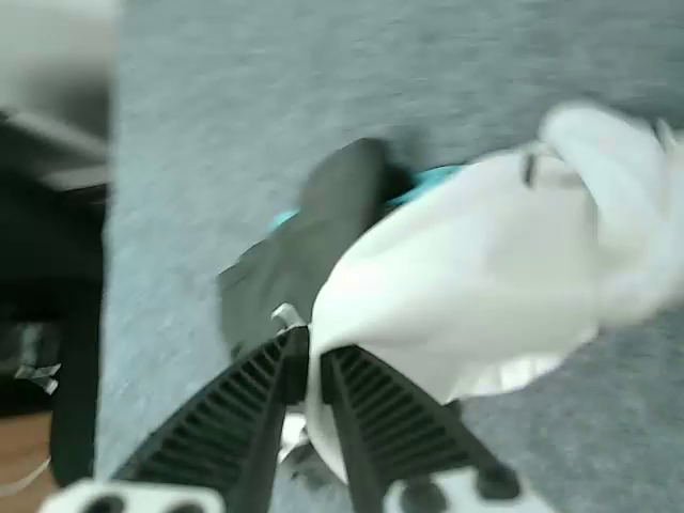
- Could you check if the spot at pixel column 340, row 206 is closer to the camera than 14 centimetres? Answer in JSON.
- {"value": false}
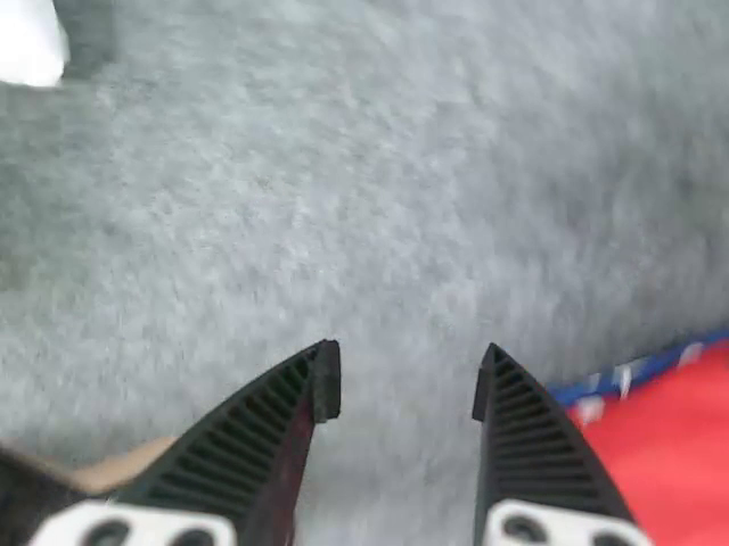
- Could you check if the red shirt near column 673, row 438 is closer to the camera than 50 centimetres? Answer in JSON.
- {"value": true}
